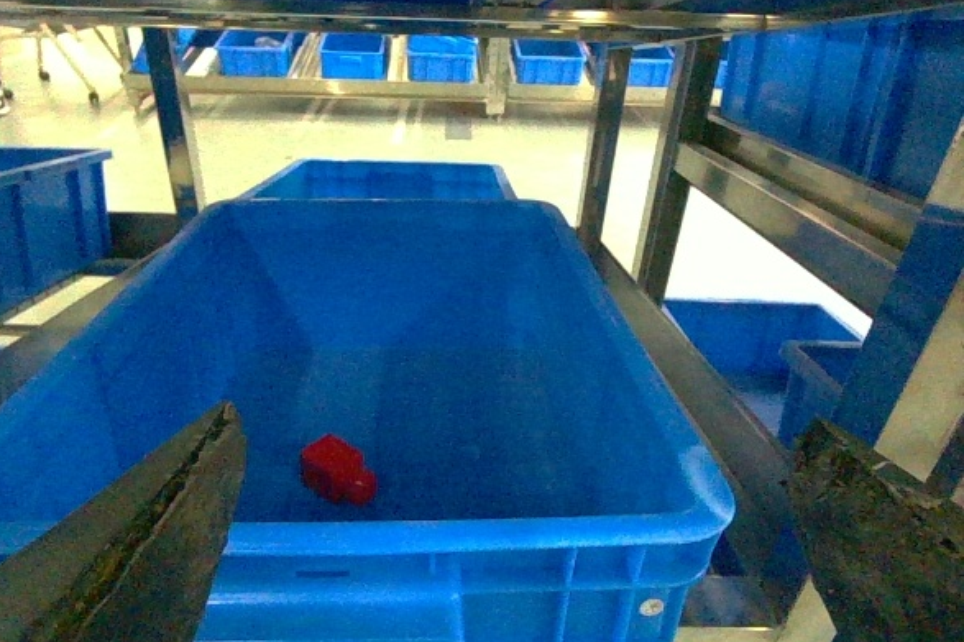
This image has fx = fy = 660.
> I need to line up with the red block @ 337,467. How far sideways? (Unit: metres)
left: 0.095 m
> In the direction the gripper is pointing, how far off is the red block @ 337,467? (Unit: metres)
0.270 m
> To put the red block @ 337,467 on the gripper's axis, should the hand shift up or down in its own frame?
down
